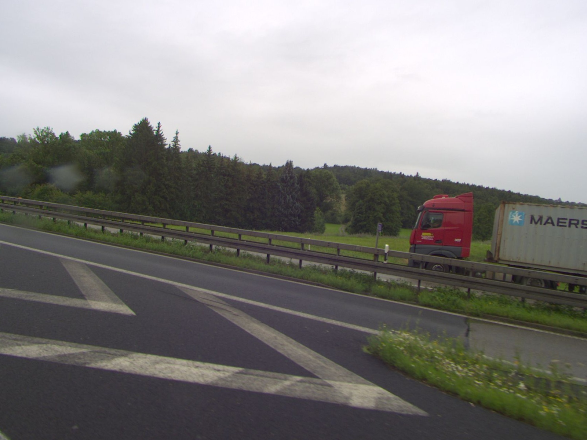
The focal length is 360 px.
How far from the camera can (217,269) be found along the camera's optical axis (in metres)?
11.3

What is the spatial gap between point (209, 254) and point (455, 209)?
10.9 metres

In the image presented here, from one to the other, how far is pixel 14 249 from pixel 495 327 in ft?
40.8

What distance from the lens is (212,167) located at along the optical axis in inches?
2990

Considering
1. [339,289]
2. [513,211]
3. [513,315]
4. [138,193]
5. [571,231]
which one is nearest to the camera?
[513,315]

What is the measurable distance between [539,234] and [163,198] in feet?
217

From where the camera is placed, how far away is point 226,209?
7621 cm

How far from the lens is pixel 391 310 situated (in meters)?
8.25

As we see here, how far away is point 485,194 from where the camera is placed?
16.1 m

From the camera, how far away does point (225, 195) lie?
2952 inches

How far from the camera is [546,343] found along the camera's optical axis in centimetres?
706

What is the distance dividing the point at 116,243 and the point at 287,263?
24.1 ft

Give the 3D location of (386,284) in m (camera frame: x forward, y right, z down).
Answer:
(11.86, 3.03, 2.04)

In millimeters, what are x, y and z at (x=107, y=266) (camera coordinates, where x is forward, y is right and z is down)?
(9097, -4781, 1143)

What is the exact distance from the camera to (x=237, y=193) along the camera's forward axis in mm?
77821

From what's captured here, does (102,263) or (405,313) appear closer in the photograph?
(405,313)

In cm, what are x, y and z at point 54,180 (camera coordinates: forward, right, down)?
(7826, -5271, -825)

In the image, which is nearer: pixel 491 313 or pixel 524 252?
pixel 491 313

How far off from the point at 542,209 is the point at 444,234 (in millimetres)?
3814

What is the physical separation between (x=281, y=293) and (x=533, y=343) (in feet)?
16.8

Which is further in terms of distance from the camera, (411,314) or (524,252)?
(524,252)

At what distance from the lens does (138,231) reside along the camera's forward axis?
620 inches

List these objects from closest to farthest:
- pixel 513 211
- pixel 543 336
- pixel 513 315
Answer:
pixel 543 336 → pixel 513 315 → pixel 513 211
